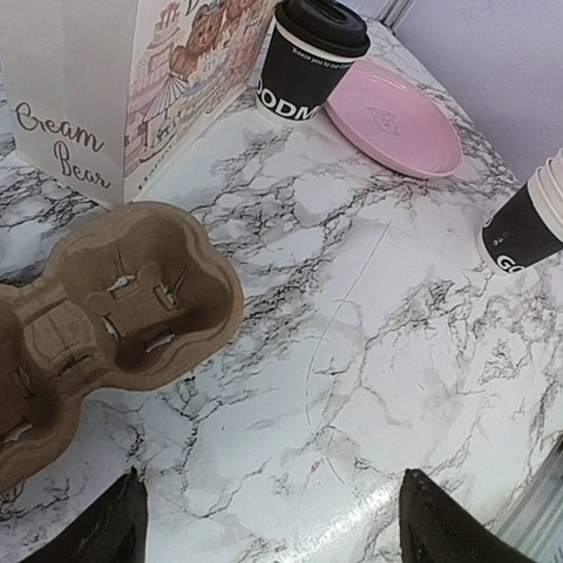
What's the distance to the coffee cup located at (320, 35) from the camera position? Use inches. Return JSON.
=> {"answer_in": 10.8}
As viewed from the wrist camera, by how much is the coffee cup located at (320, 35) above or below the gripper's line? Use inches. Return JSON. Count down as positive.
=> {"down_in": -6.3}
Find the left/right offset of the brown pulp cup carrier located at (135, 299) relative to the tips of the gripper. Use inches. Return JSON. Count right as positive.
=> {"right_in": -3.5}
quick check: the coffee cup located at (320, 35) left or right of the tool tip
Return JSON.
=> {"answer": "right"}
